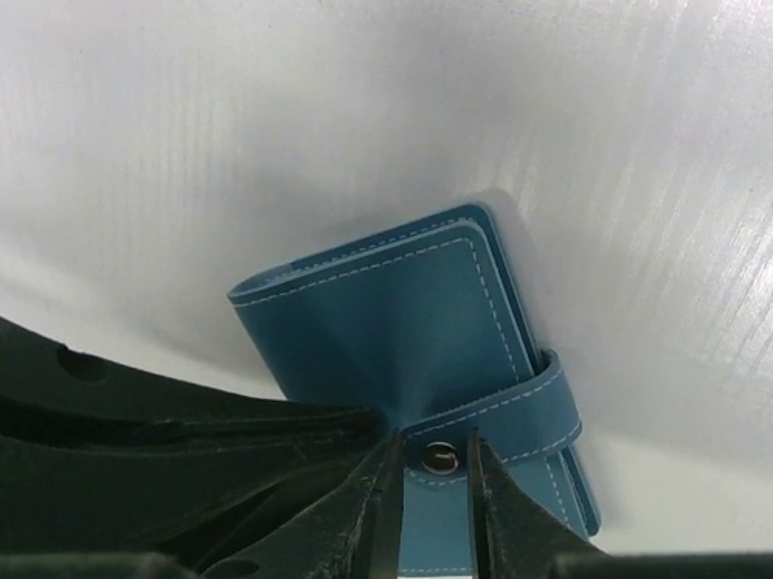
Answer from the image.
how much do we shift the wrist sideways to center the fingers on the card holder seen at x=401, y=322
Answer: 0.3 inches to the left
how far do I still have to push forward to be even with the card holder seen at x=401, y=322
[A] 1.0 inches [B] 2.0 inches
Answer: A
